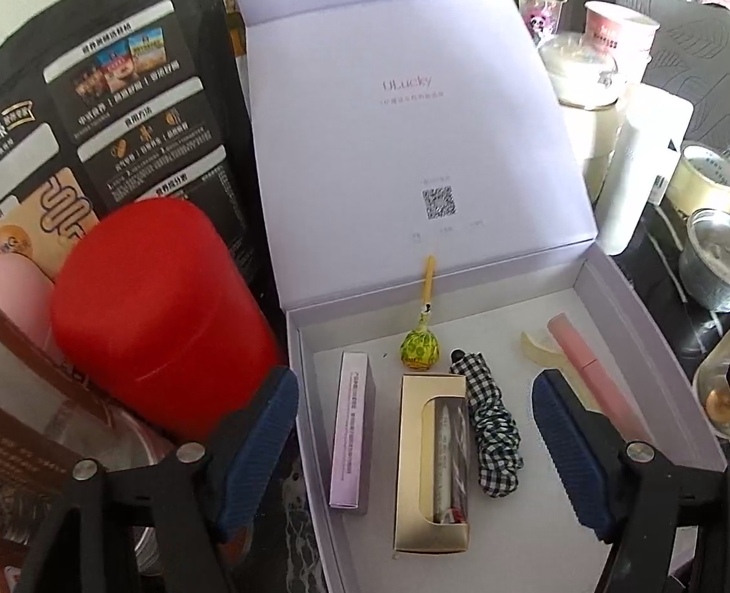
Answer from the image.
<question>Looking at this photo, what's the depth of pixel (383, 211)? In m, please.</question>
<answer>I'd estimate 0.243 m.</answer>
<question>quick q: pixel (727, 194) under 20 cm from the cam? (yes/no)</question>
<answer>no</answer>
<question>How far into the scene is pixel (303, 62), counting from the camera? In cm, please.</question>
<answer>Roughly 24.6 cm.</answer>
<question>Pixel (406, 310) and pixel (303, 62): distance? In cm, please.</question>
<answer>roughly 19.1 cm</answer>
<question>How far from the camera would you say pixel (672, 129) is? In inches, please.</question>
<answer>Roughly 10.9 in from the viewpoint.</answer>
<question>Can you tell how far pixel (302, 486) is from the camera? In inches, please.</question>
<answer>It's about 9.2 in away.</answer>
